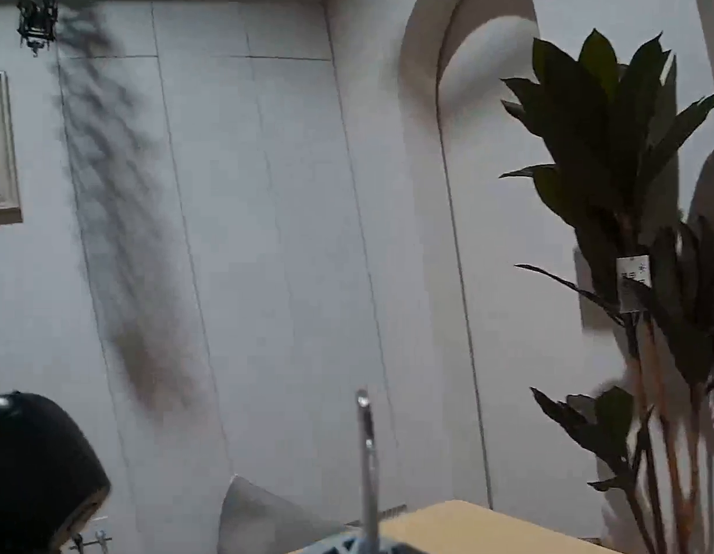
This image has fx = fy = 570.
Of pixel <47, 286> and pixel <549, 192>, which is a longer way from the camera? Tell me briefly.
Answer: For pixel <47, 286> versus pixel <549, 192>, the deeper object is pixel <47, 286>.
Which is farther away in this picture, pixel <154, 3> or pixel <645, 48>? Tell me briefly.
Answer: When pixel <154, 3> and pixel <645, 48> are compared by camera distance, the farther is pixel <154, 3>.
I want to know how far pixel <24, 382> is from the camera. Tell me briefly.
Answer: The z-distance from the camera to pixel <24, 382> is 2.06 m.
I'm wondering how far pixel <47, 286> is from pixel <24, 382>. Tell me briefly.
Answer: Straight-line distance, pixel <24, 382> to pixel <47, 286>: 0.38 m.
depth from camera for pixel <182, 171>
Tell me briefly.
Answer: In this image, the depth of pixel <182, 171> is roughly 2.43 m.
